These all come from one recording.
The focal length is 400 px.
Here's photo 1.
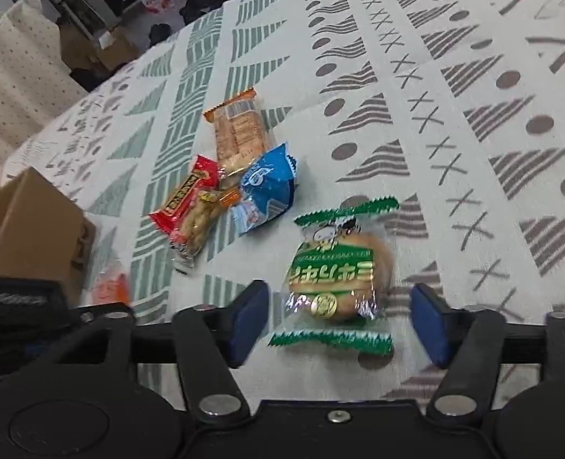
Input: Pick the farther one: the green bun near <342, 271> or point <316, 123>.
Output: Point <316, 123>, by depth.
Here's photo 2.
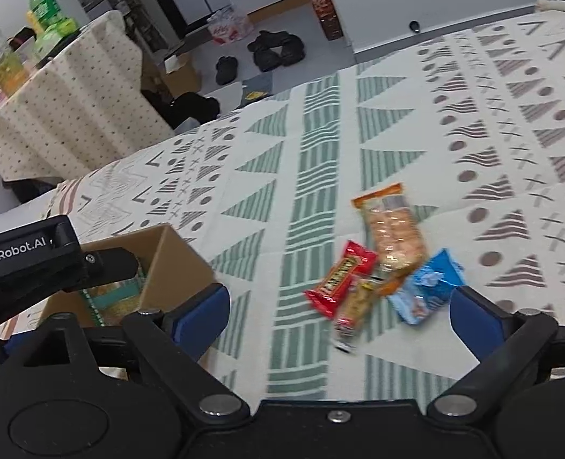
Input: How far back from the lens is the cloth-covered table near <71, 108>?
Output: About 87.4 centimetres from the camera.
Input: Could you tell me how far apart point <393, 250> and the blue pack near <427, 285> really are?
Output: roughly 5.1 centimetres
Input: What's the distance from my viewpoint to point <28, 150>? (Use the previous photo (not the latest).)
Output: Close to 68.0 centimetres.
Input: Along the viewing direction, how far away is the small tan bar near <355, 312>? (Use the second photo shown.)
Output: I'd say 29.9 centimetres.
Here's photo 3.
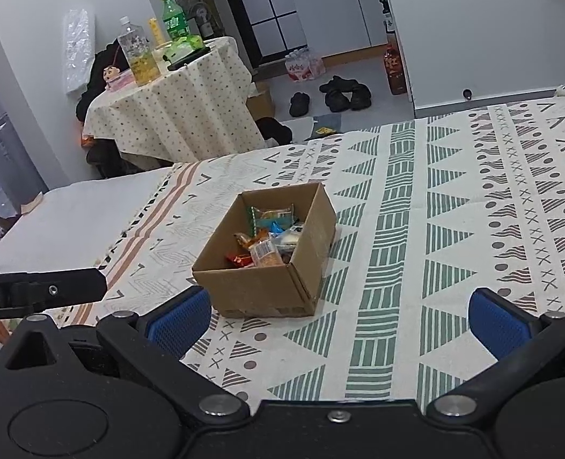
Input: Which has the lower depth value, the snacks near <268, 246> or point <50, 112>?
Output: The snacks near <268, 246> is nearer the lens.
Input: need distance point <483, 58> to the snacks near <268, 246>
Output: Close to 153.4 centimetres.
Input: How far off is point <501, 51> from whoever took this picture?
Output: Depth: 145.8 centimetres.
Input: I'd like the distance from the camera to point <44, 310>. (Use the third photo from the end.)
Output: I'd estimate 13.5 centimetres.
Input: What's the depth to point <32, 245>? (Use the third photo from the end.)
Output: Depth: 28.7 centimetres.
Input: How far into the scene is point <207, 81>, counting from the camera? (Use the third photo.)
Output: Depth: 120.9 centimetres.
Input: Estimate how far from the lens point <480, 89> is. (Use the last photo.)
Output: That's 161.4 centimetres.
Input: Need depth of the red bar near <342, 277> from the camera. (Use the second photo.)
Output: It's 32.7 centimetres away.
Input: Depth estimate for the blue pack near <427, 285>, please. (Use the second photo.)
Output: 26.7 centimetres, roughly.
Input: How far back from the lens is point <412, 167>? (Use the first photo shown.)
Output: About 22.5 centimetres.
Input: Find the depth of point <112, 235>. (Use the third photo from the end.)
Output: That's 34.7 centimetres.
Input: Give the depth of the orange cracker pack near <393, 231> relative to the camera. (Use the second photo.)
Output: I'd say 32.2 centimetres.
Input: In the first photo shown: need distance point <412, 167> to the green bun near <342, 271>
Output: 10.3 centimetres
